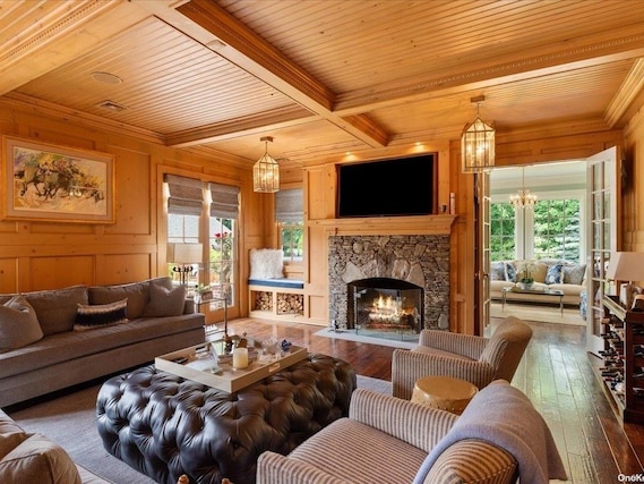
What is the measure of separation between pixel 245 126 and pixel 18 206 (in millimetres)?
2504

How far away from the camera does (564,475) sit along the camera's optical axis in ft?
4.12

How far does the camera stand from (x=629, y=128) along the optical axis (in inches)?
155

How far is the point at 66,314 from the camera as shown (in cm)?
354

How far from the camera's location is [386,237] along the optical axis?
5293mm

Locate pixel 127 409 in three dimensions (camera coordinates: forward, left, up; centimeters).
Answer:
(211, 115, -99)

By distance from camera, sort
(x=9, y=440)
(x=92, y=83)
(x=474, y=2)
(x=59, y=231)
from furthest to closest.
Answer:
(x=59, y=231) > (x=92, y=83) > (x=474, y=2) > (x=9, y=440)

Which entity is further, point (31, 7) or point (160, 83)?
point (160, 83)

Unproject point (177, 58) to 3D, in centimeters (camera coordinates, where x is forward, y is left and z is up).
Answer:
(289, 117, 148)

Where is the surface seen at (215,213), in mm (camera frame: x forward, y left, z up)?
(5904, 1755, 466)

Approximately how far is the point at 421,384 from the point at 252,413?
40.2 inches

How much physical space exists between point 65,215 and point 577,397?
17.8 feet

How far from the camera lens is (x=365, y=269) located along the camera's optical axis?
5412 millimetres

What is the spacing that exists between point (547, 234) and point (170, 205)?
824 centimetres

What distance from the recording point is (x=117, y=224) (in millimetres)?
4534

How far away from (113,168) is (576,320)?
7442 millimetres

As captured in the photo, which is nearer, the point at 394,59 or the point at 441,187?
the point at 394,59

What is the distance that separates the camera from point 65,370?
309 centimetres

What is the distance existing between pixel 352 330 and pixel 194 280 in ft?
8.51

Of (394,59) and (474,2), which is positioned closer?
(474,2)

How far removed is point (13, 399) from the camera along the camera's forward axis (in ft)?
9.18

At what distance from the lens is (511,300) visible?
767 cm

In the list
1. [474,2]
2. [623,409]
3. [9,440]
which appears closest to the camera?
[9,440]
